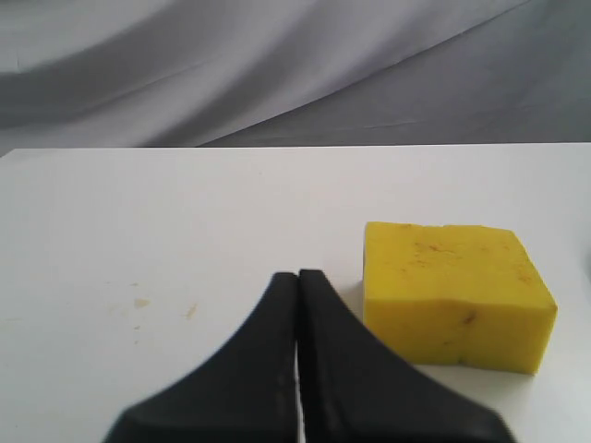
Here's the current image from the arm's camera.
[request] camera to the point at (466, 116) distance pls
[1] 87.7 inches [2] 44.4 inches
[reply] 2
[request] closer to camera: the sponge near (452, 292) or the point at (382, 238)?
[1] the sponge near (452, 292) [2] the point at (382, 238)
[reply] 1
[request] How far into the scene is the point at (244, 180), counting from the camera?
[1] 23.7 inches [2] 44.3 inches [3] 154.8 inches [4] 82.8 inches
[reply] 1
